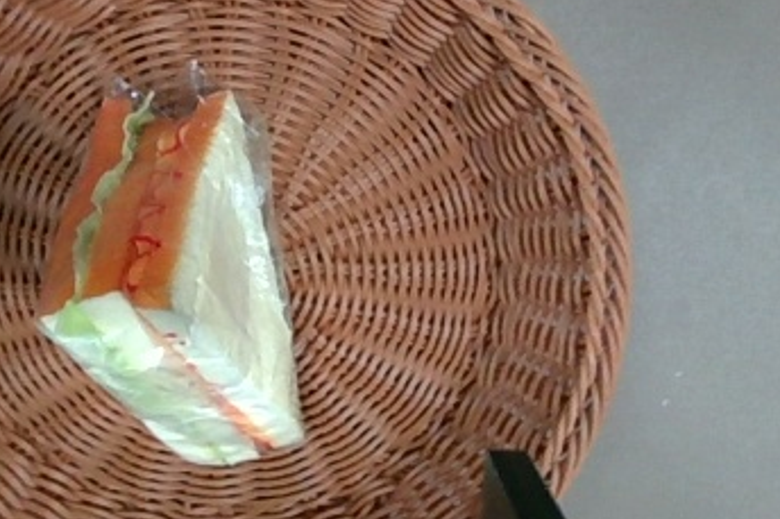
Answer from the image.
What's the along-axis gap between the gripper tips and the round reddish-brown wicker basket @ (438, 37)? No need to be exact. 7in.
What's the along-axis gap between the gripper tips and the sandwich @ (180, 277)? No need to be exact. 3in.
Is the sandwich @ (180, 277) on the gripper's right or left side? Left.
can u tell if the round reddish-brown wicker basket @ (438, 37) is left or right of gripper Right.
